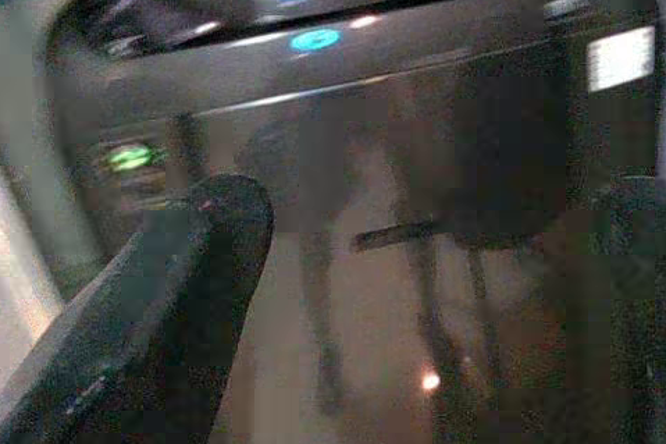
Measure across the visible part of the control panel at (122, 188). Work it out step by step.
True size: about 8.9 cm
Edges: (85, 197), (188, 173)
Apparent size = sqrt((188 - 85)^2 + (197 - 173)^2) = 106 px
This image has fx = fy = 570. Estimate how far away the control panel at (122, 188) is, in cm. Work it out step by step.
Depth = focal length * true size / apparent size = 570 * 8.9 / 106 = 47.9 cm
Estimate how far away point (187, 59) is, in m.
0.45
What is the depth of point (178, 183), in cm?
49.2
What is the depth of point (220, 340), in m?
0.08
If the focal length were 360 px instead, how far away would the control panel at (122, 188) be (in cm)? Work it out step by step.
Depth = focal length * true size / apparent size = 360 * 8.9 / 106 = 30.2 cm
